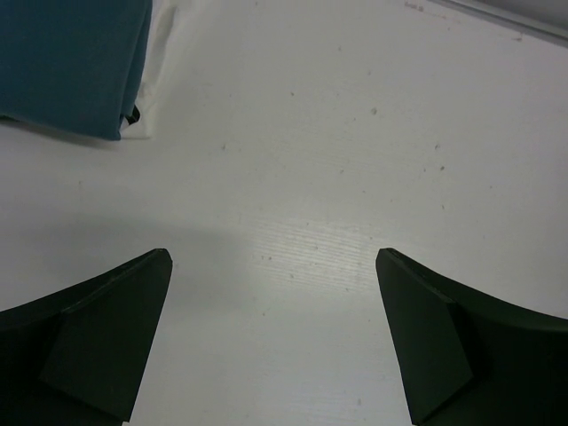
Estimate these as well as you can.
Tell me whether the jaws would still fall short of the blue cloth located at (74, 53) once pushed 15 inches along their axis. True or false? false
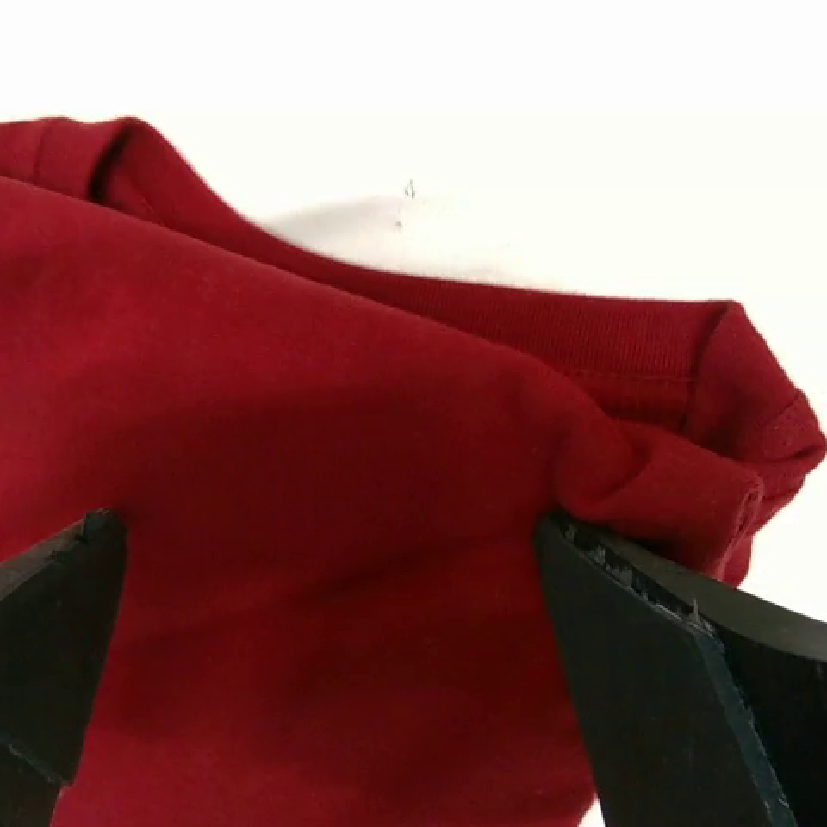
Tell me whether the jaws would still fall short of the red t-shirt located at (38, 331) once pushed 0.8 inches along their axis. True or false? true
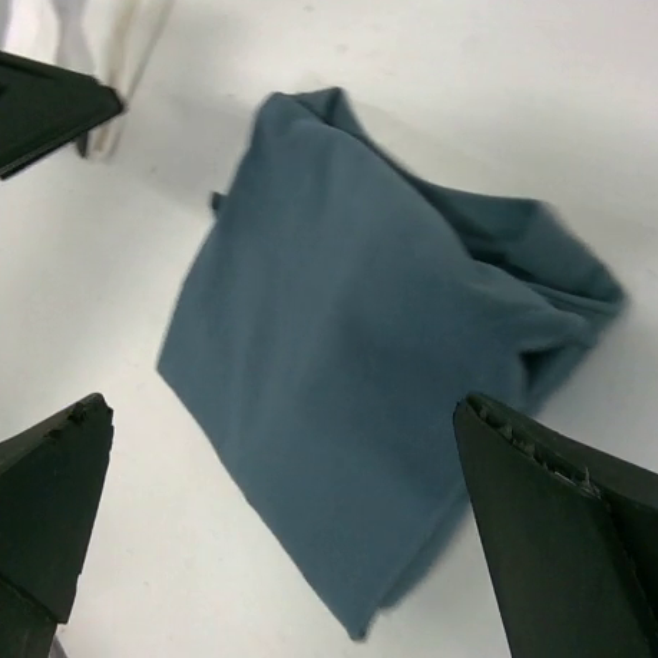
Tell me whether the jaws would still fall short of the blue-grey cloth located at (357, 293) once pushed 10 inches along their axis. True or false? false
